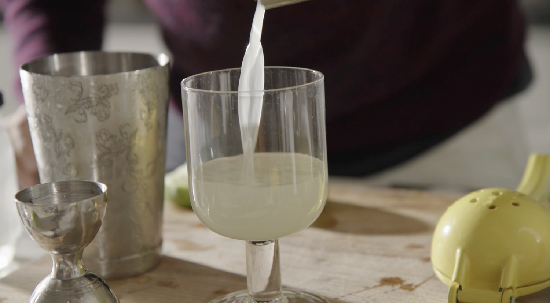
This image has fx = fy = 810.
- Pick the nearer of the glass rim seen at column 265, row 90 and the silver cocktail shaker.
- the glass rim
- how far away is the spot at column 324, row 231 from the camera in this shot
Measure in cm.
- around 58.9 cm
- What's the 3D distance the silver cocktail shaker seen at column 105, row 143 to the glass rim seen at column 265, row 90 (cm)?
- around 12.9 cm
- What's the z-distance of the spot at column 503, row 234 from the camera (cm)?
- around 45.9 cm
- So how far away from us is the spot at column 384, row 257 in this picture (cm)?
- around 54.0 cm
